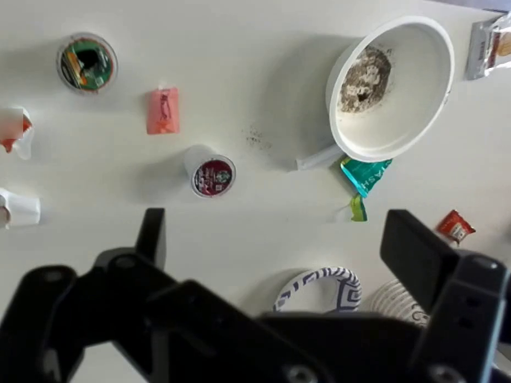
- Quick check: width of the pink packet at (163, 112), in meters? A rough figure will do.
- About 0.03 meters.
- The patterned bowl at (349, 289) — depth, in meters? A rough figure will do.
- The patterned bowl at (349, 289) sits about 0.60 meters away.
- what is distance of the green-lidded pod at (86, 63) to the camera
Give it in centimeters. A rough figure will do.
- Somewhere near 32 centimeters.
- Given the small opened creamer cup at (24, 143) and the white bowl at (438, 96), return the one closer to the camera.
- The nearer one is the small opened creamer cup.
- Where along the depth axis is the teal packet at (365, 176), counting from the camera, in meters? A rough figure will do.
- I'd say 0.53 meters.
